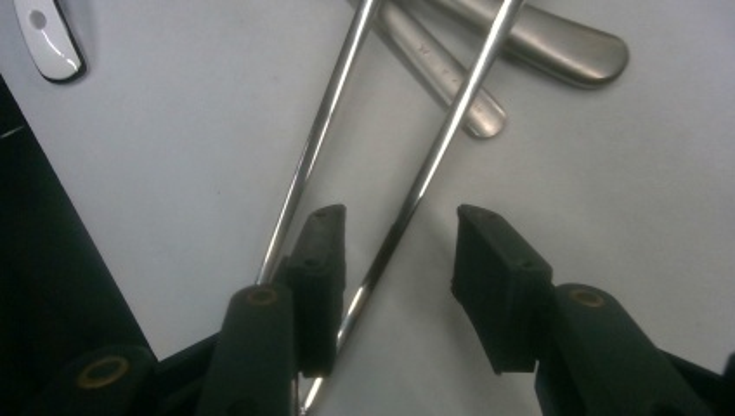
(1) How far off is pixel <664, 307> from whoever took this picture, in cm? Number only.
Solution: 11.6
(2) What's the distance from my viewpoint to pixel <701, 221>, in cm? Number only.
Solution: 11.7
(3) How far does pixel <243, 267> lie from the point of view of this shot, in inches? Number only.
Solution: 5.1
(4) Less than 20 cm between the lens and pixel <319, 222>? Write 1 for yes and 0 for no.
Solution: 1
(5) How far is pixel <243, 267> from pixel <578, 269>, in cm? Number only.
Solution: 11.0
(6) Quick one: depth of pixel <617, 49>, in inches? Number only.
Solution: 4.7
